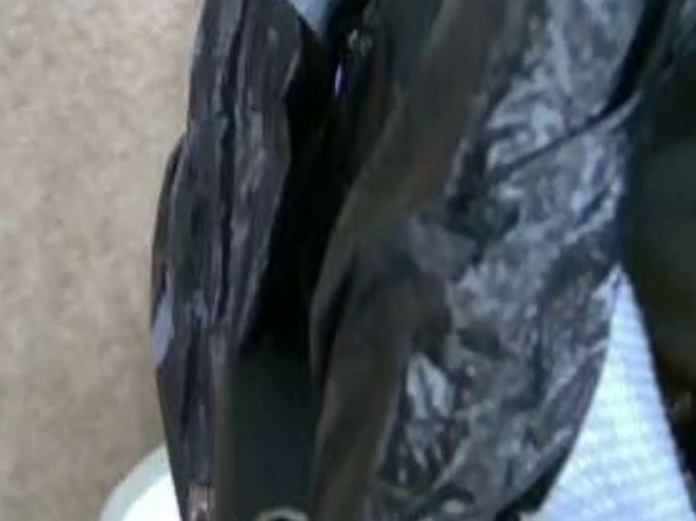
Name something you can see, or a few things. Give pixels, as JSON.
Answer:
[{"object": "black bag", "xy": [457, 288]}]

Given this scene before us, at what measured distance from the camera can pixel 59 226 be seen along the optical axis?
433mm

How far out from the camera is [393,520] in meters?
0.082

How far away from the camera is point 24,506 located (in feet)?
1.328

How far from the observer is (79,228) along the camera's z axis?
0.440 metres

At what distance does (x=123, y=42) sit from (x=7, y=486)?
200mm

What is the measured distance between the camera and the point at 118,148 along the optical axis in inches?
18.09

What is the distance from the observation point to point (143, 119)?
472 millimetres

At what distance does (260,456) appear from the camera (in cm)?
12.3

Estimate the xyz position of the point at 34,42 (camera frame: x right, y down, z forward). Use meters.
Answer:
(-0.172, -0.090, 0.438)

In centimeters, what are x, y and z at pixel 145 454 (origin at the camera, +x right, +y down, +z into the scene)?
(-11.4, 8.2, 44.7)

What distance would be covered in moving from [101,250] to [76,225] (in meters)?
0.017

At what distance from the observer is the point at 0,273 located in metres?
0.412

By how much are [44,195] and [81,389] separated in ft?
0.268
